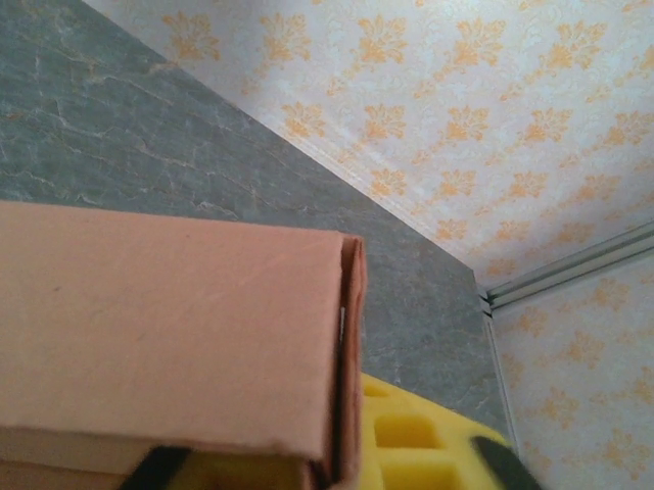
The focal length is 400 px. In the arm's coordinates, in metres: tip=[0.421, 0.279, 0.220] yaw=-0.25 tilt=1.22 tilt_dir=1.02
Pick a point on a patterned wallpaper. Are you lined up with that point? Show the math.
Patterned wallpaper: pixel (494, 121)
Where the gripper would land if lowered straight down: (97, 480)
Gap right in the image ≈ 0.262 m
Gap up in the image ≈ 0.361 m
Image right, in the arm's axes = (cos(yaw), sin(yaw)) = (cos(-0.25), sin(-0.25)) = (0.969, -0.247)
Image up, in the arm's axes = (-sin(yaw), cos(yaw)) = (0.247, 0.969)
Move = gap right × image right + gap up × image up = 0.262 × (0.969, -0.247) + 0.361 × (0.247, 0.969) = (0.343, 0.285) m
New position = tip + move = (0.421, 0.279) + (0.343, 0.285) = (0.764, 0.564) m
Length of the move = √(0.343² + 0.285²) = 0.446 m
Lined up (within 0.02 m)? 0.446 ≥ 0.02, so no
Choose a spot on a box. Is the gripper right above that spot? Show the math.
Box: pixel (198, 334)
Where the gripper would land if lowered straight down: (97, 480)
Gap right in the image ≈ -0.040 m, ignoring height (the point only appears right of the landing spot because of the viewpoint)
Gap up in the image ≈ -0.003 m
Image right, in the arm's axes = (cos(yaw), sin(yaw)) = (cos(-0.25), sin(-0.25)) = (0.969, -0.247)
Image up, in the arm's axes = (-sin(yaw), cos(yaw)) = (0.247, 0.969)
Move = gap right × image right + gap up × image up = -0.040 × (0.969, -0.247) + (-0.003) × (0.247, 0.969) = (-0.040, 0.007) m
New position = tip + move = (0.421, 0.279) + (-0.040, 0.007) = (0.381, 0.286) m
Length of the move = √((-0.040)² + 0.007²) = 0.041 m
Lined up (within 0.02 m)? 0.041 ≥ 0.02, so no
